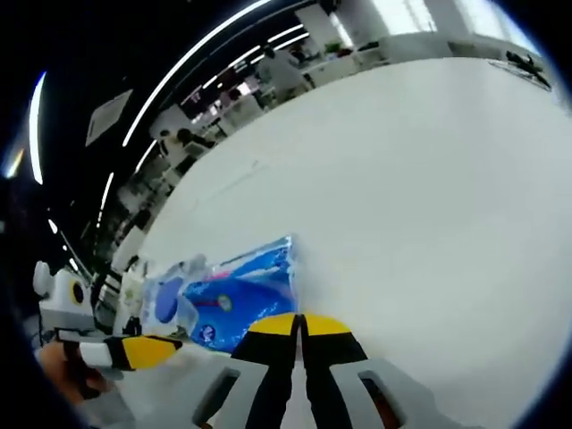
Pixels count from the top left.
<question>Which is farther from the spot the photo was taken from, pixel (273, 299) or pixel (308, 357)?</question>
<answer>Pixel (273, 299)</answer>
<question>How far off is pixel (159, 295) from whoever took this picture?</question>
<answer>25.0cm</answer>
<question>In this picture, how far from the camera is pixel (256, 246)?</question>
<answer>21.4cm</answer>
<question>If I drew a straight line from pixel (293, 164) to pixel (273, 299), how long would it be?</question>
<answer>21.6cm</answer>
